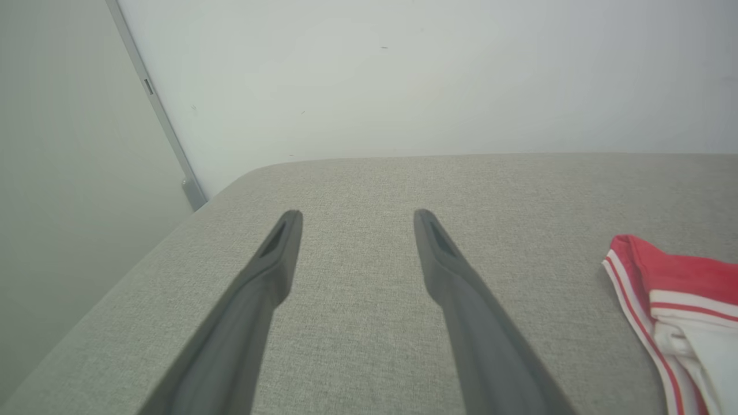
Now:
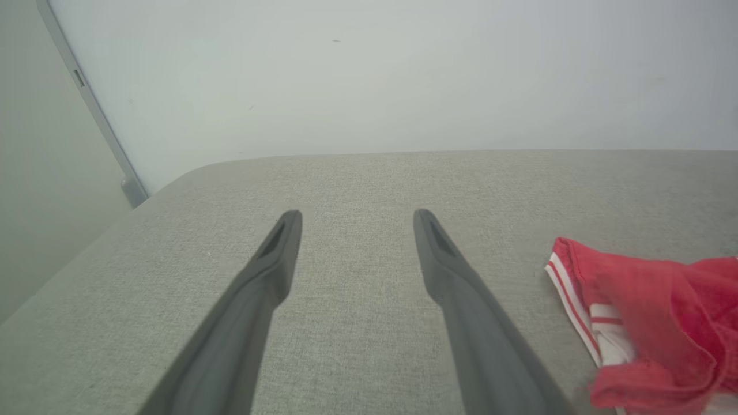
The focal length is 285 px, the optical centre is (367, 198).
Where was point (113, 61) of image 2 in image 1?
[180, 71]
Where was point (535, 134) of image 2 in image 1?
[588, 137]
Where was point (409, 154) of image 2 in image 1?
[459, 156]
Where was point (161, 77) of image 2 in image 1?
[221, 85]
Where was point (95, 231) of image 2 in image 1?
[158, 226]
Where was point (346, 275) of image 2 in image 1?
[412, 270]
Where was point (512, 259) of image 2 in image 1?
[577, 260]
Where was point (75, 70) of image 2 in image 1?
[145, 80]
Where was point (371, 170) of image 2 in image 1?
[423, 172]
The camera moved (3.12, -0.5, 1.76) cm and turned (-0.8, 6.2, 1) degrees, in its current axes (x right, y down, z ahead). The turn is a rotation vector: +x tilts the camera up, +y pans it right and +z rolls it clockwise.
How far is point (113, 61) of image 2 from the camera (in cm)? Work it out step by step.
Same point in image 1: (180, 71)
Lens distortion: too large to triangulate
Depth by eye ≈ 61.8 cm
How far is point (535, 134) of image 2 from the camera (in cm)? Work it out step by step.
Same point in image 1: (588, 137)
Lens distortion: small
Without the rotation = (588, 137) rotated by (0.8, -6.2, -1) degrees = (542, 134)
Parallax in x = 542 - 535 = 7 px, too small to triangulate
Depth by eye ≈ 61.6 cm
